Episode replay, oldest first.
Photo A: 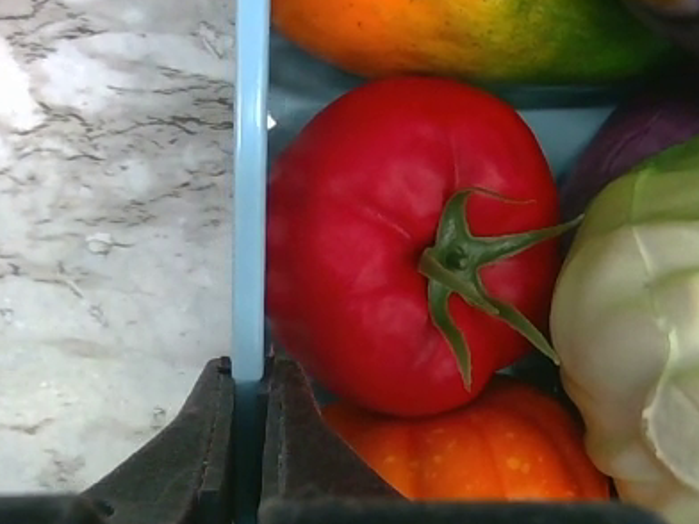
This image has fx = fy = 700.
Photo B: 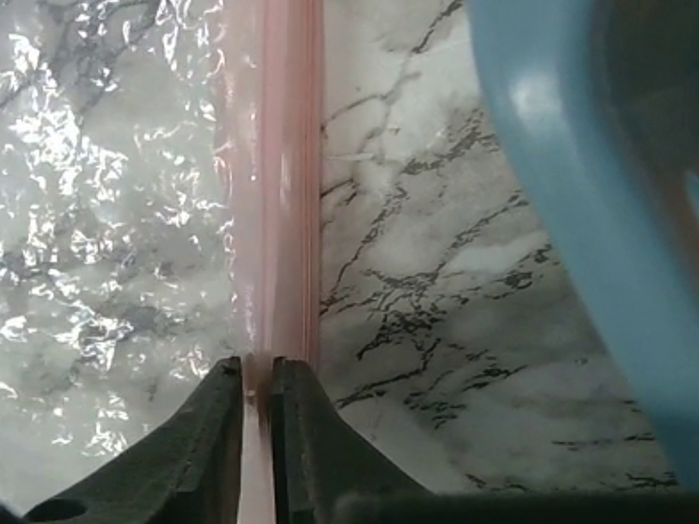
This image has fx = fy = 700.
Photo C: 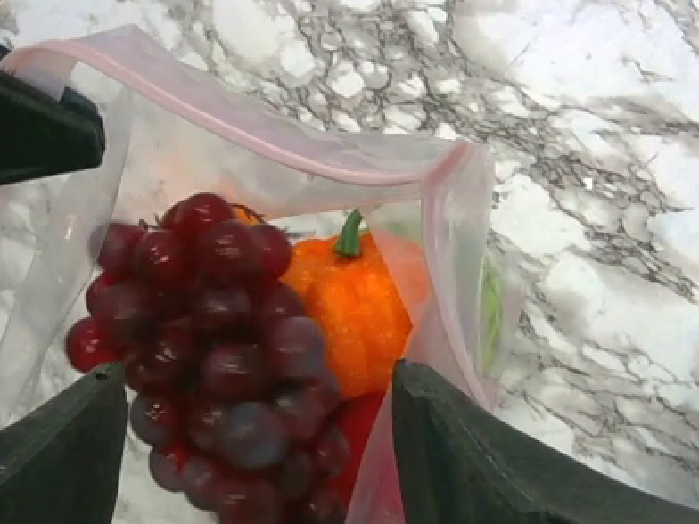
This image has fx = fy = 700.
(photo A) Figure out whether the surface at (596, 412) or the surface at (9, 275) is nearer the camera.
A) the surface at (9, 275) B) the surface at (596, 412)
B)
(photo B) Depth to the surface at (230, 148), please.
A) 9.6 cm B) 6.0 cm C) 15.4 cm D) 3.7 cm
C)
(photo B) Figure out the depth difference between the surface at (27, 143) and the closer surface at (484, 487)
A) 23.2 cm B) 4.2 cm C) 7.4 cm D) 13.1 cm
B)
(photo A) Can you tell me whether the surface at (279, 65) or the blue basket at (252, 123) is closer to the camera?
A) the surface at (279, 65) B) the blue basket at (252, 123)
B)
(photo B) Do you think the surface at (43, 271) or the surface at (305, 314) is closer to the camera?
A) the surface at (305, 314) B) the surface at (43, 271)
A)
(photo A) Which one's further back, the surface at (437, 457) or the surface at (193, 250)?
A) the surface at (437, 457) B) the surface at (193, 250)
B)
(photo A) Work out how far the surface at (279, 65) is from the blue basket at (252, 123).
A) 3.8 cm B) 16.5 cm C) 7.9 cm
C)
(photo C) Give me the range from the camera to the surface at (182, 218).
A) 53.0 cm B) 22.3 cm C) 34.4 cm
B)
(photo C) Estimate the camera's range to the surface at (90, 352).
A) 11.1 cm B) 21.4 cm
B)
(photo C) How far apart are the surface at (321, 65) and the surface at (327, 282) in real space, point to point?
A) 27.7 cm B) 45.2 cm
A)
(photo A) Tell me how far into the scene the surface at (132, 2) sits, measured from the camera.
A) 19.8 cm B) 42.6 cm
A)
